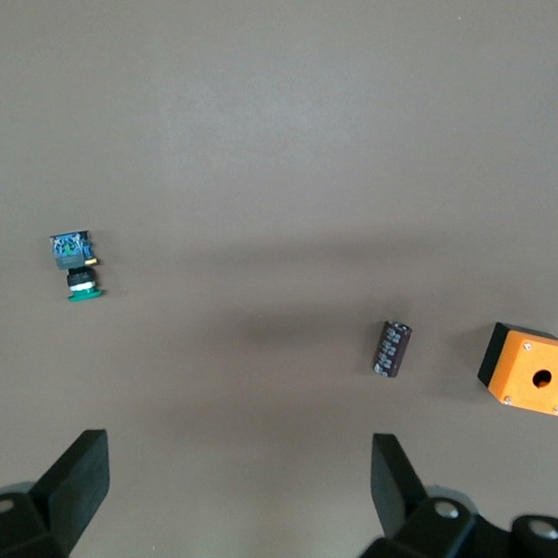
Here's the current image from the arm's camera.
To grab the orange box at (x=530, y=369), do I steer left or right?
right
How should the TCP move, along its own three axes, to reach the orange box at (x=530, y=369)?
right by 11.6 inches, down by 2.9 inches, forward by 12.3 inches
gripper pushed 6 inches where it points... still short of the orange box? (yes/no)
yes
